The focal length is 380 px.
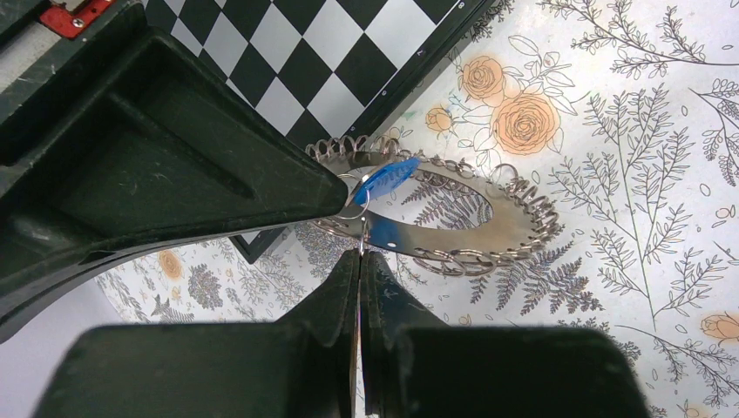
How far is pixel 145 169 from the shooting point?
0.111 m

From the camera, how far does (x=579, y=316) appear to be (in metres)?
0.264

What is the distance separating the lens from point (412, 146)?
281 mm

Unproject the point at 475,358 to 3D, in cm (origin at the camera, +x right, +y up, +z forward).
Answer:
(0.9, -1.2, 3.1)

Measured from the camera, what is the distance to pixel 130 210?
109 millimetres

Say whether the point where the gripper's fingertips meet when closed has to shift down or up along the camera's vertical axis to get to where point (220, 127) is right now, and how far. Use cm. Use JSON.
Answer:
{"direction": "up", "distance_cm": 4.7}

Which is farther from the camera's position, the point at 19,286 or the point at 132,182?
the point at 132,182

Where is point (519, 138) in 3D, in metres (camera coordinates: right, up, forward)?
(0.098, 0.050, 0.247)

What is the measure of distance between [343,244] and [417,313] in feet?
0.828

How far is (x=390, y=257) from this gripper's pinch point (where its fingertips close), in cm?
17.0

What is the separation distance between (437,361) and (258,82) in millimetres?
308

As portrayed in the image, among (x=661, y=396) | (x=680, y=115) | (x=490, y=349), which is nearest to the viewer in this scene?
(x=490, y=349)

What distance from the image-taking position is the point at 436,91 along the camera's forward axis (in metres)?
0.262

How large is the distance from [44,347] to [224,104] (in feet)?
1.931

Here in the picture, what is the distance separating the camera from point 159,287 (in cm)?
48.5

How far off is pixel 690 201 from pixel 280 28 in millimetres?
293

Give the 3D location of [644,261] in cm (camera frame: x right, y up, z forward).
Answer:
(17.4, -3.1, 23.6)

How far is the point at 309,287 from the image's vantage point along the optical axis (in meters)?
0.368

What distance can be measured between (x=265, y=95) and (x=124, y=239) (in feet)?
0.736

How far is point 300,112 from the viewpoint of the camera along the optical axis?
29.1cm

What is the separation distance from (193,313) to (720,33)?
21.04 inches

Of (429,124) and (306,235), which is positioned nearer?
(429,124)

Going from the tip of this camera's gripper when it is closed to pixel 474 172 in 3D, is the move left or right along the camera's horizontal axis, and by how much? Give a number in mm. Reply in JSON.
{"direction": "right", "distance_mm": 76}

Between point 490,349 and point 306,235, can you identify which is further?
point 306,235

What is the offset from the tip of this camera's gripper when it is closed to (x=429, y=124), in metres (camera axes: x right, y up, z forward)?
(0.044, 0.082, 0.122)

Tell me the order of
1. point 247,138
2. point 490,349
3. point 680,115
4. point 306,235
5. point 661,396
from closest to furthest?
point 490,349
point 247,138
point 680,115
point 661,396
point 306,235

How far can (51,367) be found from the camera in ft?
1.618
